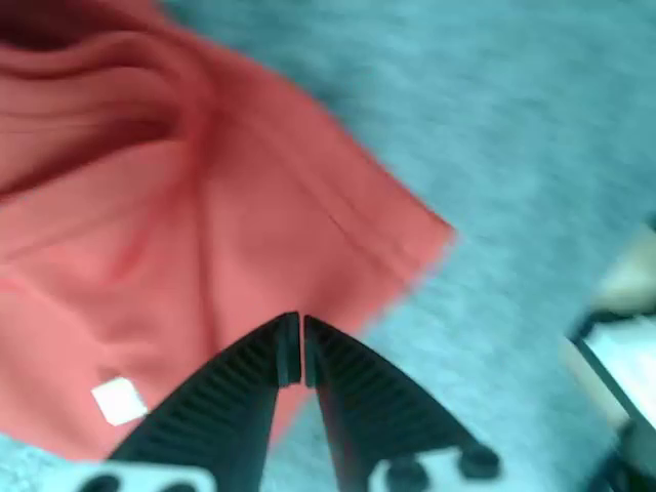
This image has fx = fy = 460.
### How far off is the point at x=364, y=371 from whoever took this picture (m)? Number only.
0.107

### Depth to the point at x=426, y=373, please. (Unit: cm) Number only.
19.7

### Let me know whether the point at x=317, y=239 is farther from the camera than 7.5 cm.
yes

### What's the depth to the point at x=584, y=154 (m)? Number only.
0.159

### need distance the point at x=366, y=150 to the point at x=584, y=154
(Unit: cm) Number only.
7.5

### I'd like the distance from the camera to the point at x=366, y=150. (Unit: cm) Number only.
15.6

